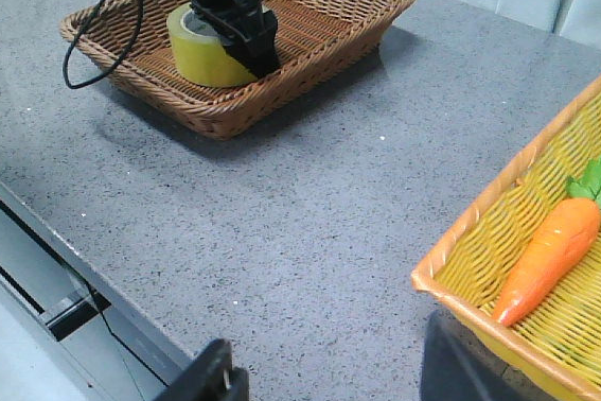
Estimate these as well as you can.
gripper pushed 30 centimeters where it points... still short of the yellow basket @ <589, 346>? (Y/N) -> N.
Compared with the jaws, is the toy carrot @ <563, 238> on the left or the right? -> Right.
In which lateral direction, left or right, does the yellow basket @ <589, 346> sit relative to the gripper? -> Right.
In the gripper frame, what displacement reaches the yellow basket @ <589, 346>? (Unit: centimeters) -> 18.0 centimeters to the right; 13.0 centimeters down; 21.4 centimeters forward.
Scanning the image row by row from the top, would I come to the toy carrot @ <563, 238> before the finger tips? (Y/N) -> Y.
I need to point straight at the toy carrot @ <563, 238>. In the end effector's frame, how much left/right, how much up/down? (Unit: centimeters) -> 17.3 centimeters to the right; 6.9 centimeters down.
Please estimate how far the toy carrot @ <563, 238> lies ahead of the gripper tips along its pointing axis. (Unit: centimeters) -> 26.2 centimeters.
